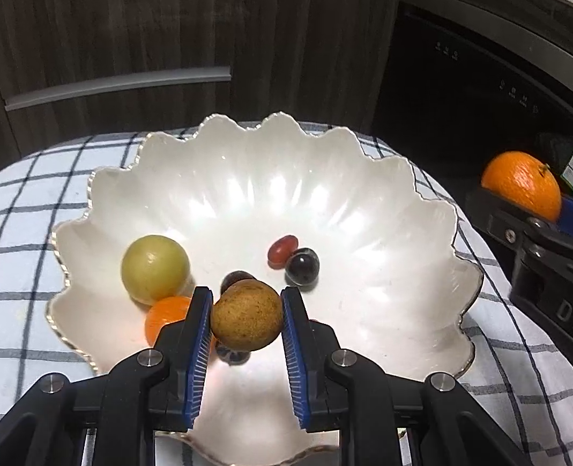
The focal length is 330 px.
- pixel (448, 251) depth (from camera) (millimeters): 222
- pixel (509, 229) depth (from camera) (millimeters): 111
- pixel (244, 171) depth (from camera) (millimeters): 297
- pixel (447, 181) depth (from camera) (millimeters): 649
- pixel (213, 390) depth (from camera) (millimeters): 182
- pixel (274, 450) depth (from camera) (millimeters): 127
